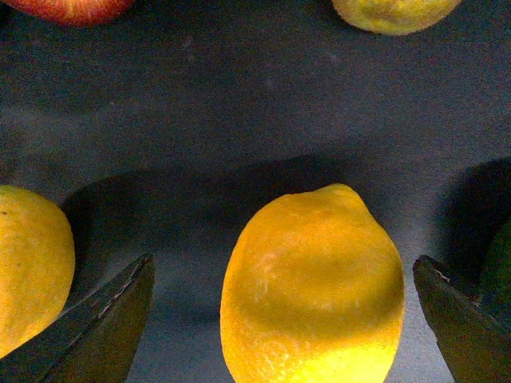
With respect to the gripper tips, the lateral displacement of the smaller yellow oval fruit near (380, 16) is 0.04 m to the right.
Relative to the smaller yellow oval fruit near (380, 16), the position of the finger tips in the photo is lower.
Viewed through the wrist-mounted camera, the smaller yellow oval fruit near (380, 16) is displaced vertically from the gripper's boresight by 0.07 m up.
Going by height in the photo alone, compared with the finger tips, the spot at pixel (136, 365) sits lower.
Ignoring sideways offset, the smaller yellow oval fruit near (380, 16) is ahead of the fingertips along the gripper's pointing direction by 0.07 m.
